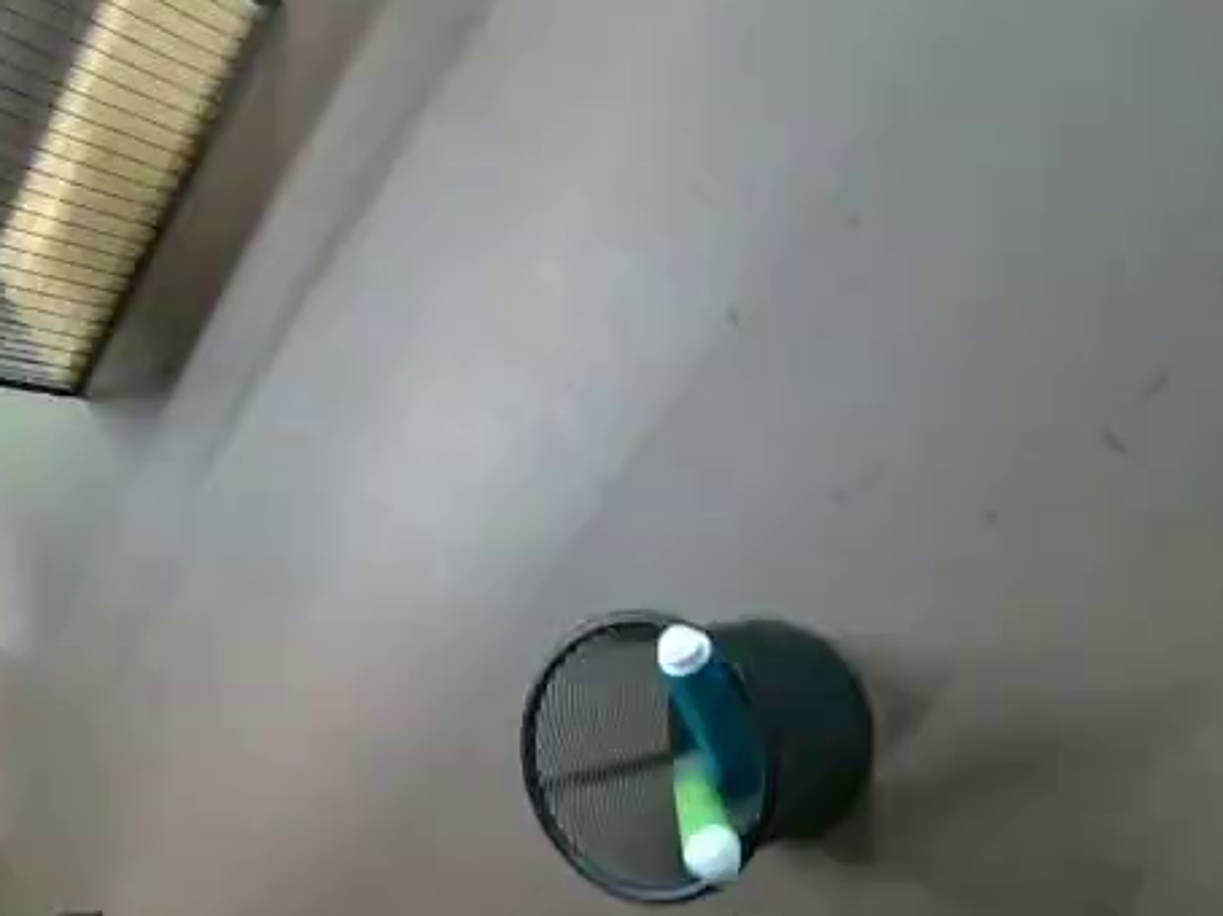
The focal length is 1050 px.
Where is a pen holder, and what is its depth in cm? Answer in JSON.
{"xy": [804, 731], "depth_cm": 33.4}
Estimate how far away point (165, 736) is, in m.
0.64
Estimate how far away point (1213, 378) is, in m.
0.31
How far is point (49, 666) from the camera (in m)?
0.73
